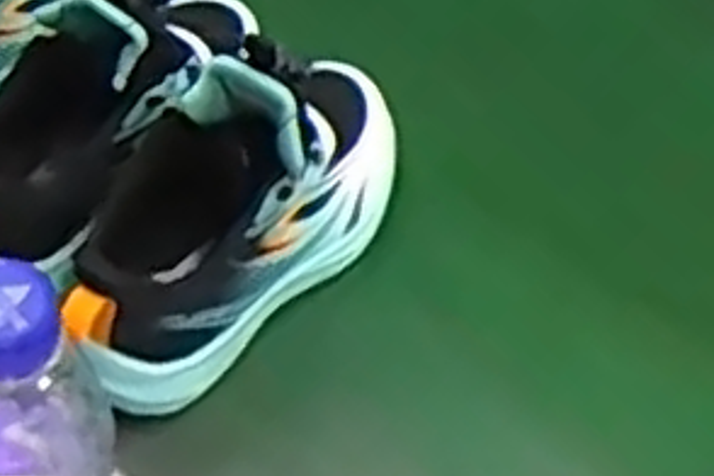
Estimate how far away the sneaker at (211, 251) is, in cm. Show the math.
Edge pixels: (84, 356), (368, 74)
Actual size across the view ≈ 17.8 cm
Apparent size = √((368 - 84)² + (356 - 74)²) = 400 px
Focal length ≈ 1420 px
Distance from the camera = focal length · actual size / apparent size = 1420 · 17.8 / 400 = 63.2 cm
